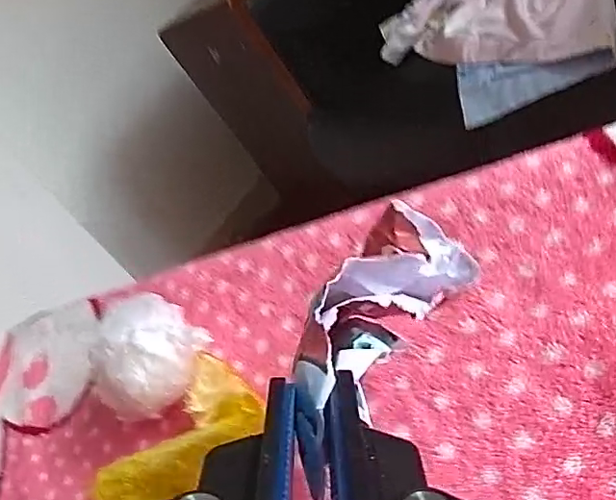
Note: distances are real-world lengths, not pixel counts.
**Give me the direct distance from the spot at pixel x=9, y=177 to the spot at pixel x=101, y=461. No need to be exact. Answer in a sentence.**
A string stretched from the spot at pixel x=9, y=177 to the spot at pixel x=101, y=461 would measure 656 millimetres.

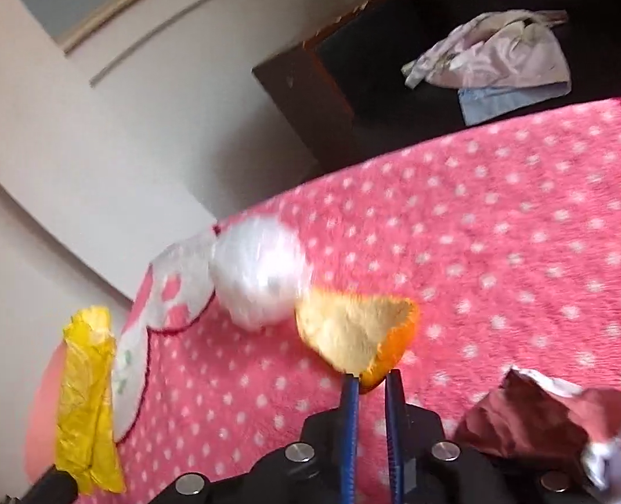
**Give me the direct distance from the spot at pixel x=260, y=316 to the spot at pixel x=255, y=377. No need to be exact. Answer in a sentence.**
A string stretched from the spot at pixel x=260, y=316 to the spot at pixel x=255, y=377 would measure 37 millimetres.

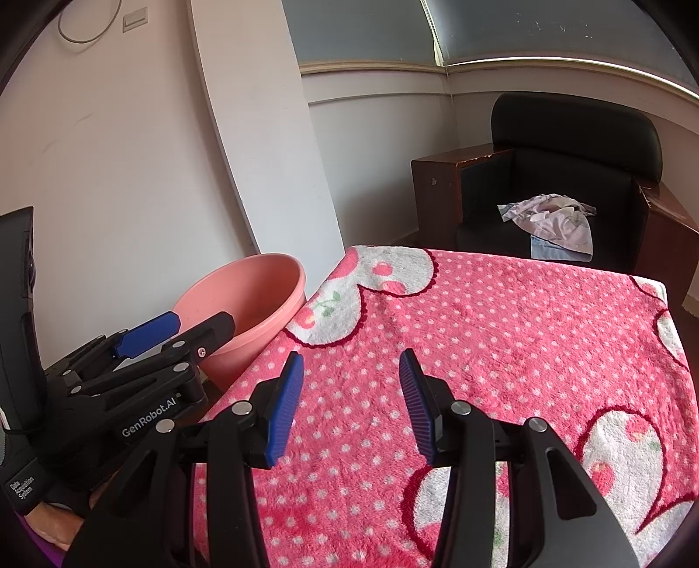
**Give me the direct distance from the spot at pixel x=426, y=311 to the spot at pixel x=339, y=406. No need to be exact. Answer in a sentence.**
A string stretched from the spot at pixel x=426, y=311 to the spot at pixel x=339, y=406 would measure 144 millimetres.

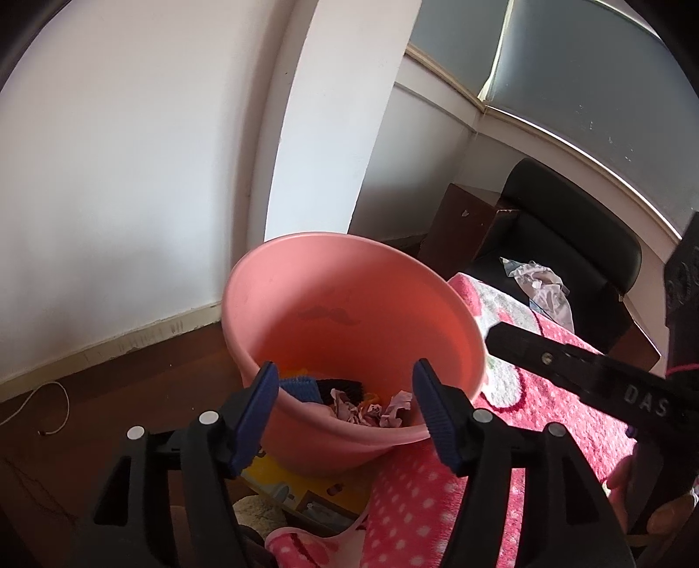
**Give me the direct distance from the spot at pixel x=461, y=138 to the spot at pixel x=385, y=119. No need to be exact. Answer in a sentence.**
A string stretched from the spot at pixel x=461, y=138 to the spot at pixel x=385, y=119 would measure 656 millimetres.

